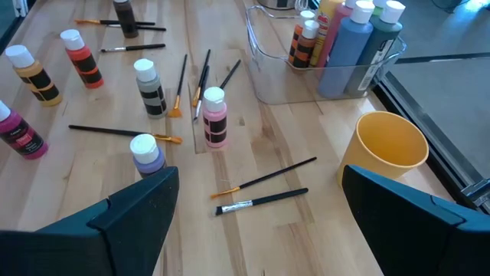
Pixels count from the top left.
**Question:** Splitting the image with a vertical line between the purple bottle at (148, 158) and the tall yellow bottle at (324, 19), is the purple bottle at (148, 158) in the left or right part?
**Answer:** left

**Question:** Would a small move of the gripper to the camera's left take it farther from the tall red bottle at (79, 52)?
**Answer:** no

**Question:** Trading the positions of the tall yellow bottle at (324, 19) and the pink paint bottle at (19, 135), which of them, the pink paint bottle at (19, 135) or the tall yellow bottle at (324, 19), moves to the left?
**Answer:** the tall yellow bottle

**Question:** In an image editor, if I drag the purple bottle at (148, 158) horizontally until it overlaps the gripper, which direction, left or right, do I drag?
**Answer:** right

